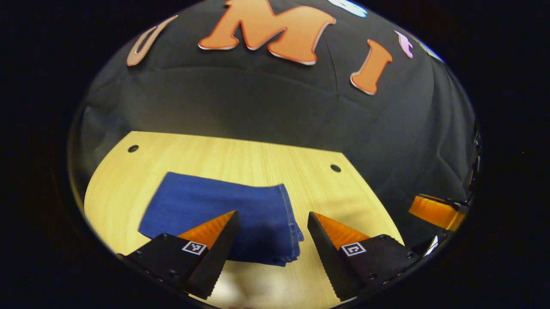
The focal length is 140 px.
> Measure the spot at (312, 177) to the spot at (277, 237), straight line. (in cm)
Around 29.3 cm, point to point.
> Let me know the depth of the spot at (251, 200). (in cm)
The spot at (251, 200) sits about 34.9 cm away.
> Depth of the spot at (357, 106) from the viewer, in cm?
Somewhere near 50.2 cm.
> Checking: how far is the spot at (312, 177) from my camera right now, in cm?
Roughly 49.8 cm.
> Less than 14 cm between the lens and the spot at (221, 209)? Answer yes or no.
no
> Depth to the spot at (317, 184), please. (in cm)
47.3 cm or so.
